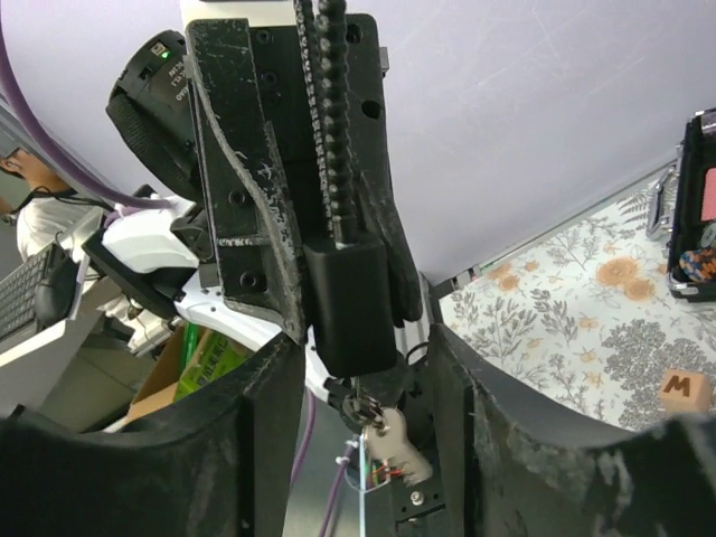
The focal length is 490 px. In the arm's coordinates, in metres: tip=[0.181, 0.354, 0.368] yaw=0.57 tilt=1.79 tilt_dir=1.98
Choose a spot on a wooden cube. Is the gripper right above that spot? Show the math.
Wooden cube: pixel (685, 394)
Going straight down, the gripper lands at: (365, 333)
Error right in the image ≈ 0.089 m
Error up in the image ≈ 0.164 m, ignoring height (the point only appears below the landing spot because of the viewpoint)
Image right, in the arm's axes = (cos(yaw), sin(yaw)) = (cos(0.57), sin(0.57)) = (0.842, 0.540)
Image up, in the arm's axes = (-sin(yaw), cos(yaw)) = (-0.540, 0.842)
Move = error right · image right + error up · image up = 0.089 · (0.842, 0.540) + 0.164 · (-0.540, 0.842) = (-0.014, 0.186) m
Goal = tip + move = (0.181, 0.354) + (-0.014, 0.186) = (0.167, 0.540) m
Length of the move = √((-0.014)² + 0.186²) = 0.187 m
Lined up (within 0.02 m)? 0.187 ≥ 0.02, so no
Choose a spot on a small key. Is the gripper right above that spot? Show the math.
Small key: pixel (392, 448)
Going straight down, the gripper lands at: (365, 333)
Error right in the image ≈ -0.181 m, ignoring height (the point only appears right of the landing spot because of the viewpoint)
Error up in the image ≈ 0.203 m, ignoring height (the point only appears below the landing spot because of the viewpoint)
Image right, in the arm's axes = (cos(yaw), sin(yaw)) = (cos(0.57), sin(0.57)) = (0.842, 0.540)
Image up, in the arm's axes = (-sin(yaw), cos(yaw)) = (-0.540, 0.842)
Move = error right · image right + error up · image up = -0.181 · (0.842, 0.540) + 0.203 · (-0.540, 0.842) = (-0.262, 0.073) m
Goal = tip + move = (0.181, 0.354) + (-0.262, 0.073) = (-0.081, 0.427) m
Length of the move = √((-0.262)² + 0.073²) = 0.272 m
Lined up (within 0.02 m)? 0.272 ≥ 0.02, so no
